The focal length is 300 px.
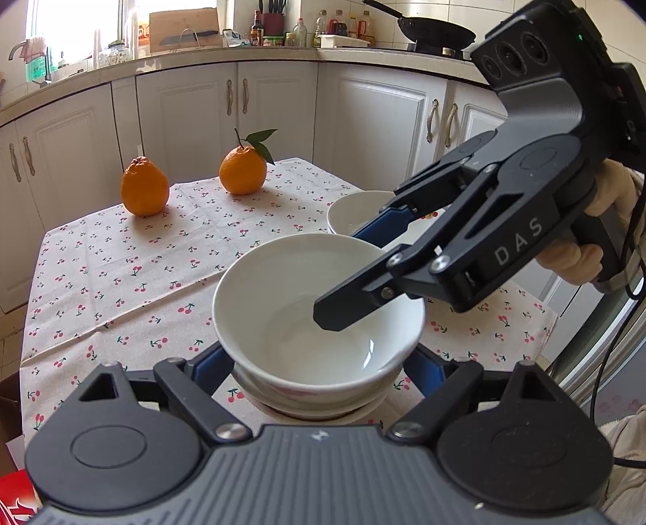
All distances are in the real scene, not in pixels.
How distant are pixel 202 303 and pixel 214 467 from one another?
0.867 feet

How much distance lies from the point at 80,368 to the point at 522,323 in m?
0.462

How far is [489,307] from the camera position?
30.6 centimetres

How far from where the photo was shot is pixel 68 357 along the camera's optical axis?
0.208 m

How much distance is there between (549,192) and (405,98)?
0.965 metres

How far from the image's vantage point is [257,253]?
0.593 feet

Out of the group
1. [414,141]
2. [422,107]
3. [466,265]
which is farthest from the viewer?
[414,141]

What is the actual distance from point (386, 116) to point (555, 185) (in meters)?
1.024

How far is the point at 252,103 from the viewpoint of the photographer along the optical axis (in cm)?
103.4

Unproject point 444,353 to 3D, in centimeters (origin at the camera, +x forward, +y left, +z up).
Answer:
(25.6, -11.6, -7.6)

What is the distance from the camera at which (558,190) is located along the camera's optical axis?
0.254 feet

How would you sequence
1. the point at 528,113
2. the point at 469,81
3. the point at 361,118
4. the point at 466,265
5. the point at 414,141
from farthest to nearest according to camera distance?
the point at 361,118, the point at 414,141, the point at 469,81, the point at 528,113, the point at 466,265

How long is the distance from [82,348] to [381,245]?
290 mm

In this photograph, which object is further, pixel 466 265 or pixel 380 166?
pixel 380 166

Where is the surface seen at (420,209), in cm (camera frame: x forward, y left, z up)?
(18.2, -6.4, 3.9)

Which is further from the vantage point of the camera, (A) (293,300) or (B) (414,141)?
(B) (414,141)

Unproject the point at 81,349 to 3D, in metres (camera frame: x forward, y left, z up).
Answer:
(0.218, 0.232, -0.077)

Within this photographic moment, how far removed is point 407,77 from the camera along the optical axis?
31.40 inches

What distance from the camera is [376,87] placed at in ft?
3.019

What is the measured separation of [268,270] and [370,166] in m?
1.041

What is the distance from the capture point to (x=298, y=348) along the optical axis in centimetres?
17.8

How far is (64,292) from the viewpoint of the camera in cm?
27.2
